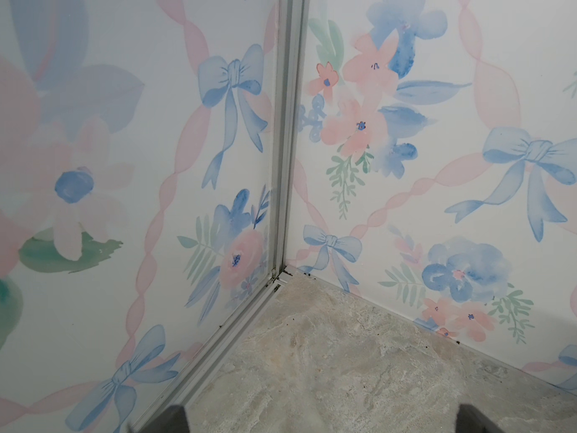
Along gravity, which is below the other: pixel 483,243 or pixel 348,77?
Pixel 483,243
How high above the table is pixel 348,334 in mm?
0 millimeters
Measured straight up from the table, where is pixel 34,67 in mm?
407 millimeters
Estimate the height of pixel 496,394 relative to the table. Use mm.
0 millimeters
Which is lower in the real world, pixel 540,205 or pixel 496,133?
Pixel 540,205
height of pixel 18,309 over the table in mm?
245 millimeters
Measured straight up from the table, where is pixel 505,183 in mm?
313 millimeters
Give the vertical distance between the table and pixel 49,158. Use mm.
350 millimeters
